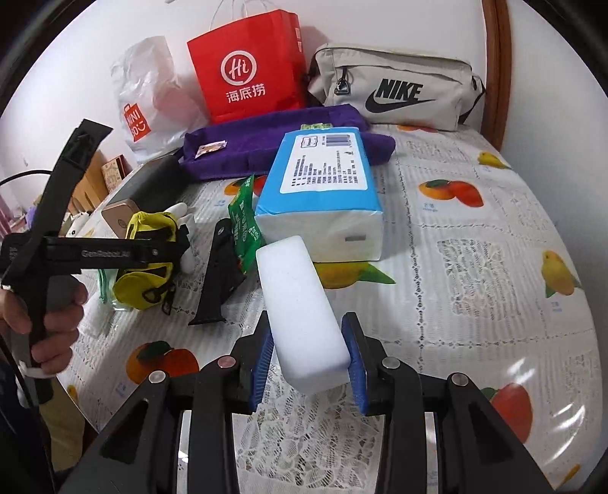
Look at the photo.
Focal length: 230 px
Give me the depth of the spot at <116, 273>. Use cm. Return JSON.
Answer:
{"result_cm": 17.0}
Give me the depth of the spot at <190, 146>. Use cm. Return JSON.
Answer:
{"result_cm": 39.4}
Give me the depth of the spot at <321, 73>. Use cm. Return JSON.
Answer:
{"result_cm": 36.8}
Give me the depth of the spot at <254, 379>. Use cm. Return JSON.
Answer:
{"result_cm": 7.2}
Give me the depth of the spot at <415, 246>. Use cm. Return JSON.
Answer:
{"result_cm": 18.8}
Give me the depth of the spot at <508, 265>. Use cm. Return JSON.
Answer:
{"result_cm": 15.7}
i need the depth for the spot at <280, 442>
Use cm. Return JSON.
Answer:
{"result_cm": 10.5}
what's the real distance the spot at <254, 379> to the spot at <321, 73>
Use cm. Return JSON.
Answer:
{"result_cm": 51.7}
